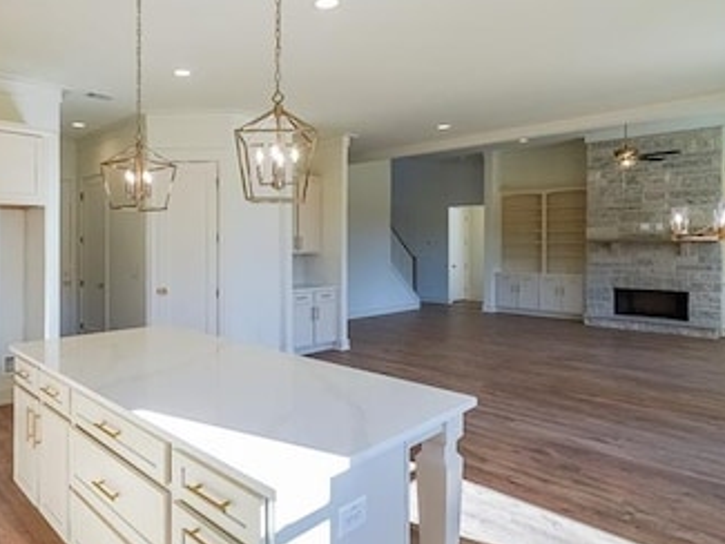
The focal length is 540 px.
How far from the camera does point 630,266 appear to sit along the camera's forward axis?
9315 millimetres

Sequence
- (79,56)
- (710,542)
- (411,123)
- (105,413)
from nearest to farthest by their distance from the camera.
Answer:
1. (105,413)
2. (710,542)
3. (79,56)
4. (411,123)

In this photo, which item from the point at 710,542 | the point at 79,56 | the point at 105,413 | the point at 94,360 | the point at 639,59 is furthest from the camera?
the point at 639,59

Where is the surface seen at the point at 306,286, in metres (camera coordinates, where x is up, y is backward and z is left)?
(-0.18, -7.28, 0.84)

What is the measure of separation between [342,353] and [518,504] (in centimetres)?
406

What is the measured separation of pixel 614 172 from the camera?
9.22m

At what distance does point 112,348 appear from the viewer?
8.47 feet

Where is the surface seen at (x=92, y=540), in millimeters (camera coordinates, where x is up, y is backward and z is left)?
(-1110, -2058, 1123)

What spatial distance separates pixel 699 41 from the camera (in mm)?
4704

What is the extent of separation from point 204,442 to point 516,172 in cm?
1005

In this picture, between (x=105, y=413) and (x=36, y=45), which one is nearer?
(x=105, y=413)

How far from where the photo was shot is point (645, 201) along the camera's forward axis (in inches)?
356

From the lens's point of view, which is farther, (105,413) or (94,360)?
(94,360)

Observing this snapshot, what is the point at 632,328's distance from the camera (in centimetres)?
937

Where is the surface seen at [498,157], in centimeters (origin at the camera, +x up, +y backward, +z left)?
(216, -1075, -232)

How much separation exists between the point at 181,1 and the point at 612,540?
3.67 metres

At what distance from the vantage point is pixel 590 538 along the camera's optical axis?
2967 mm

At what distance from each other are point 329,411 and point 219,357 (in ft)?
2.89

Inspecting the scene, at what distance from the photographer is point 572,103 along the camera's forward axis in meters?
6.64

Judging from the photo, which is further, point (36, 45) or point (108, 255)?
point (108, 255)

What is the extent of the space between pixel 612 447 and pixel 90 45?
4630 mm

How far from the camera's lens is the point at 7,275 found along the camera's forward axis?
4113 millimetres

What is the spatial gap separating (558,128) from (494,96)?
182cm
